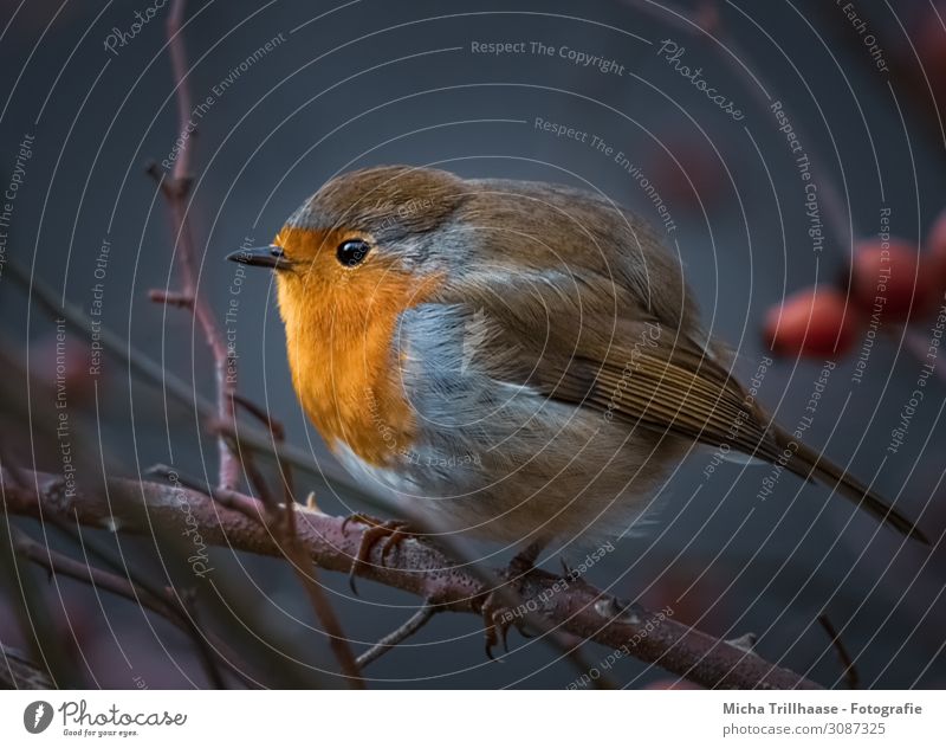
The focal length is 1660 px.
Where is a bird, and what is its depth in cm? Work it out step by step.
Pixel: (512, 355)
Edge pixels: (238, 251), (924, 540)
Apparent size = sqrt((924 - 238)**2 + (540 - 251)**2) = 744 px
Actual size ~ 13.2 cm
Depth = focal length * actual size / apparent size = 1660 * 13.2 / 744 = 29.5 cm
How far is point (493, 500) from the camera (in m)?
0.29
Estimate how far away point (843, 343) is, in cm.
27.8
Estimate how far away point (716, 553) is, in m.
0.29
